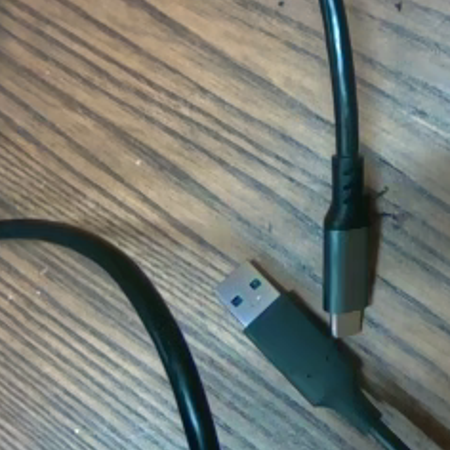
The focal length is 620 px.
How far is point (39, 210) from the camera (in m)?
0.17
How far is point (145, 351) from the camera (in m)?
0.17
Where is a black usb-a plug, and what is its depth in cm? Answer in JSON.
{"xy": [288, 336], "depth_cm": 14.7}
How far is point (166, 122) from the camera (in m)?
0.16
